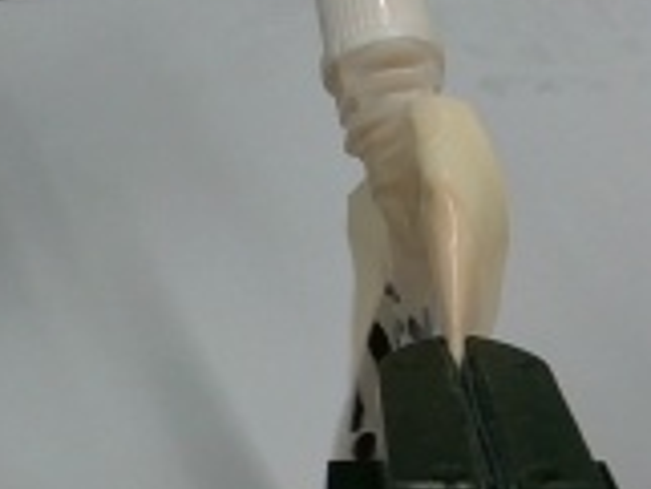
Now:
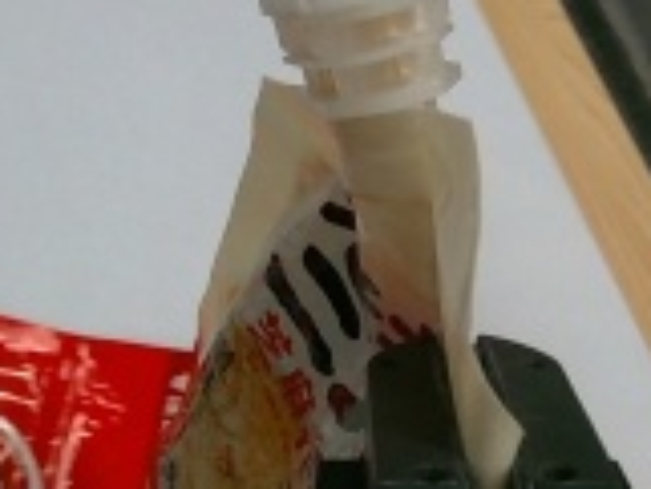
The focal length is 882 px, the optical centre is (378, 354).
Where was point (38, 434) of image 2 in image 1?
out of view
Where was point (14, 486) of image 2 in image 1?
out of view
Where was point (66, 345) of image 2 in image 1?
out of view
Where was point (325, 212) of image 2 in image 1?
moved
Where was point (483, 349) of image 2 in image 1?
on the gripper
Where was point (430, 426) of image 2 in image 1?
on the gripper
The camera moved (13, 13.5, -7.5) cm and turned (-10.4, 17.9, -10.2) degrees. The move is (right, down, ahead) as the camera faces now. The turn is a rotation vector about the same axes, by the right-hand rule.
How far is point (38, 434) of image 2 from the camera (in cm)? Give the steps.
Match in image 1: out of view, so can't triangulate
Depth by eye ≈ 29.5 cm
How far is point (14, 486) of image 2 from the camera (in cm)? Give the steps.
Match in image 1: out of view, so can't triangulate
Depth by eye ≈ 28.6 cm
